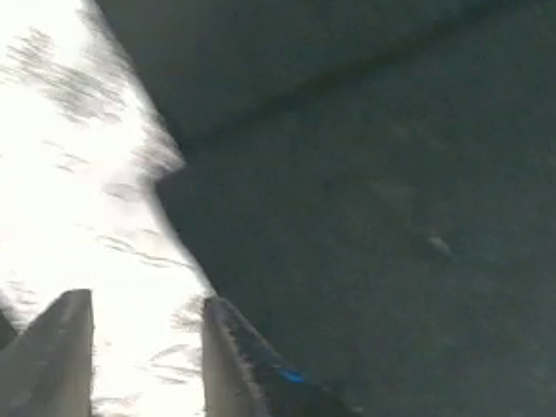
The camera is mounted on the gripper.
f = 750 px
Prompt: Please compare pixel (23, 171) and pixel (352, 400) and say which is nearer to the camera.
Response: pixel (23, 171)

Prompt: Please compare pixel (107, 129) and pixel (157, 402) and say which is nearer to the camera.
Response: pixel (107, 129)

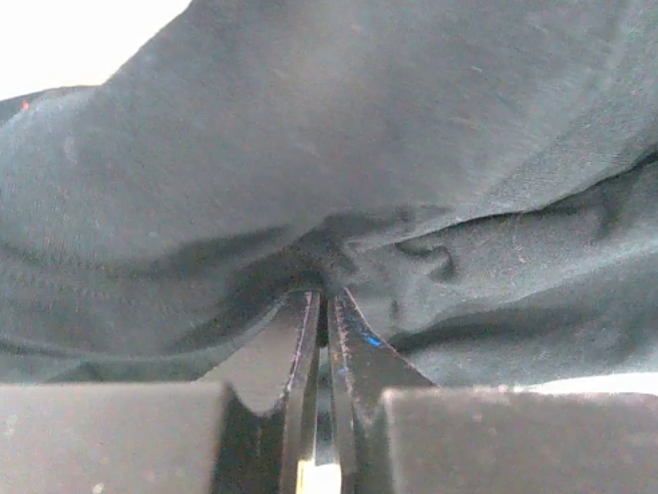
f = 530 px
Prompt: Please compare pixel (268, 198) and pixel (257, 31) and say which is nearer to the camera.
Response: pixel (257, 31)

Prompt: Please compare pixel (102, 101) and pixel (569, 352) and say which is nearer to the camera.
Response: pixel (102, 101)

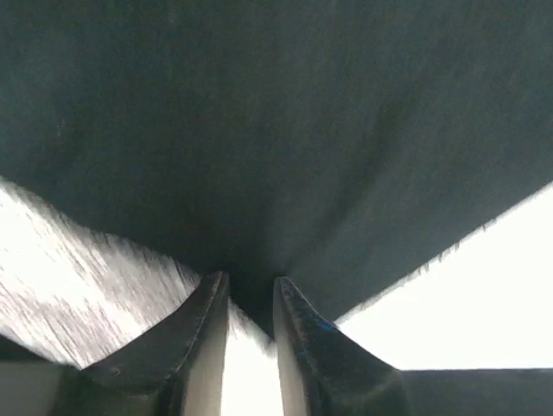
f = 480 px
Prompt: Please compare pixel (377, 264) and pixel (481, 92) and say which is nearer to the camera.
Response: pixel (481, 92)

Prompt: Please compare pixel (297, 295) and pixel (167, 340) and say which is nearer to the camera.
Response: pixel (167, 340)

